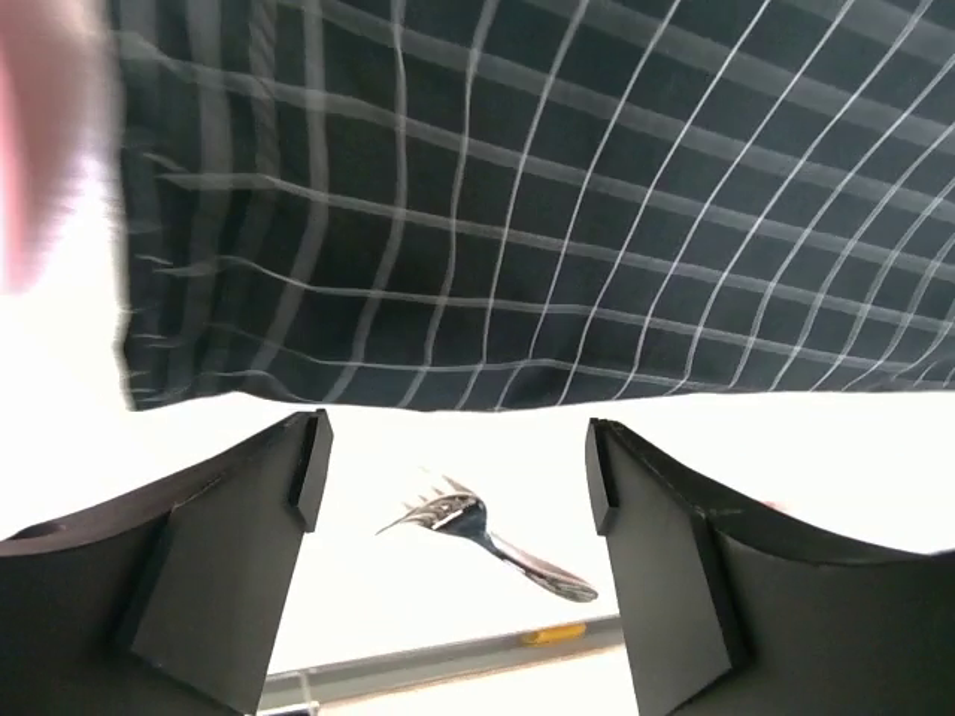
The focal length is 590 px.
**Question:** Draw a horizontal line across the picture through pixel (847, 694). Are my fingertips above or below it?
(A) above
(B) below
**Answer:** A

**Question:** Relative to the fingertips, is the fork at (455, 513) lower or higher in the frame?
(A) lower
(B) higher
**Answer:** A

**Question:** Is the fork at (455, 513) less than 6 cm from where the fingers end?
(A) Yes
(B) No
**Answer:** B

